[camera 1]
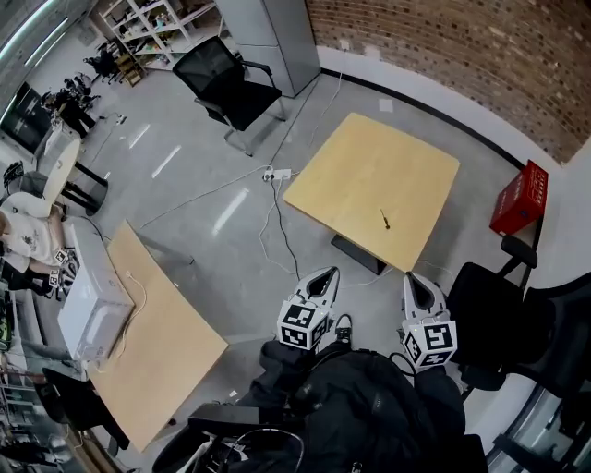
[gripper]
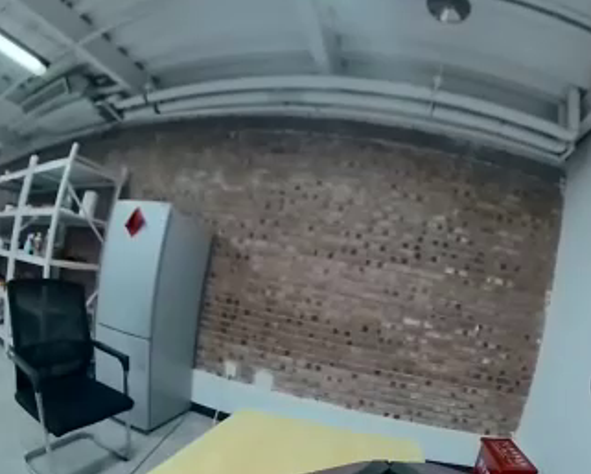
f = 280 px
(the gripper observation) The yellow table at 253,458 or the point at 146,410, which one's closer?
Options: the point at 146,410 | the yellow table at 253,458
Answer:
the yellow table at 253,458
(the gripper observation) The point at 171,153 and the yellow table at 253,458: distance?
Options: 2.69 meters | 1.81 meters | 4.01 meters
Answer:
2.69 meters
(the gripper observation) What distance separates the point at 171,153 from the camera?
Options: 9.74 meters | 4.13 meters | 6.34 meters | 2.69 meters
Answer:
2.69 meters
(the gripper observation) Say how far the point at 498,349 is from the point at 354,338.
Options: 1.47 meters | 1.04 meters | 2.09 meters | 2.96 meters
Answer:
1.04 meters
